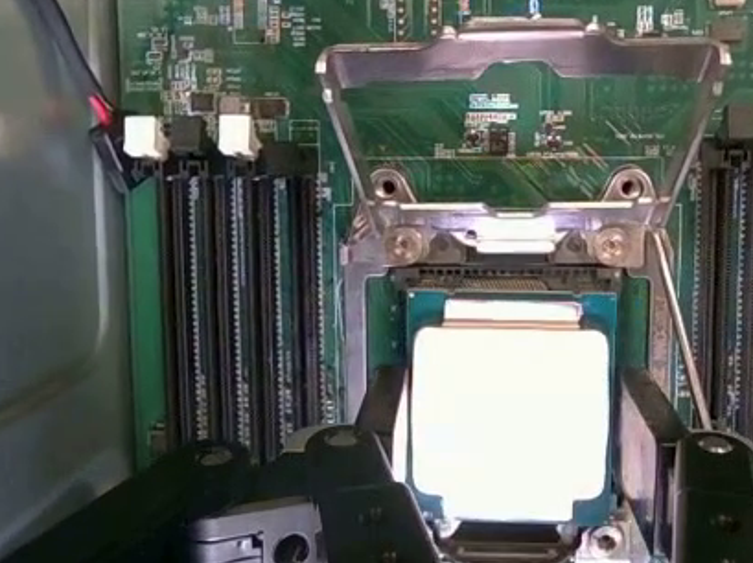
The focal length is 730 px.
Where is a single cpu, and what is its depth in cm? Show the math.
Location: (509, 420)
Endpoints: (503, 522), (507, 293)
Apparent span = √((507 − 503)² + (522 − 293)²) = 229 px
Actual span ≈ 4.6 cm
Depth = focal length × actual span ÷ apparent span = 730 × 4.6 ÷ 229 = 14.7 cm
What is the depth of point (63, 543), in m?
0.082
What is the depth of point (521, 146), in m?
0.168
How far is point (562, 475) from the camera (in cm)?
14.4
